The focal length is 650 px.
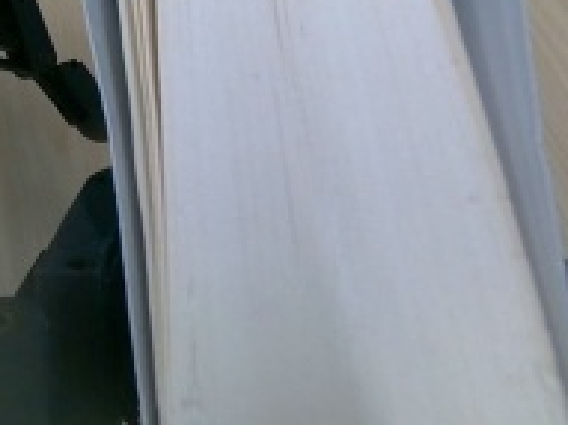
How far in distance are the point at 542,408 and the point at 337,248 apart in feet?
0.080

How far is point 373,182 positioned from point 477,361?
0.020 metres

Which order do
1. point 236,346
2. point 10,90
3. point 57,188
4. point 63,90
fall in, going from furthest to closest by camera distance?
point 10,90 > point 57,188 > point 63,90 > point 236,346

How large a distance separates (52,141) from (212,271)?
0.310m

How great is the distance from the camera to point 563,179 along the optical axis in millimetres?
345

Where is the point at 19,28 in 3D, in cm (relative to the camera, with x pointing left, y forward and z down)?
(9.5, 22.0, -6.6)

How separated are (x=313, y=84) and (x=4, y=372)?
0.045 metres

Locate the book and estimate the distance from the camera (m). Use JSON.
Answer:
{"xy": [337, 185], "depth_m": 0.069}

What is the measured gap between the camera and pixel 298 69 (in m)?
0.071

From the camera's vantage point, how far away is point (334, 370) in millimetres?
65

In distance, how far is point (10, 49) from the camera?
0.738 ft

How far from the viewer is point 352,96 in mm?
71

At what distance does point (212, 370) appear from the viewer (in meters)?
0.064

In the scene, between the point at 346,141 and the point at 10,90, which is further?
the point at 10,90

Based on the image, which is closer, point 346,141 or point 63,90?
point 346,141

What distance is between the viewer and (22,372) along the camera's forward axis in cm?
6.6

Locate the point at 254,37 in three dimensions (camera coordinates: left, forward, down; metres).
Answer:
(0.003, 0.071, -0.020)

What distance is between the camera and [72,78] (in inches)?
9.37
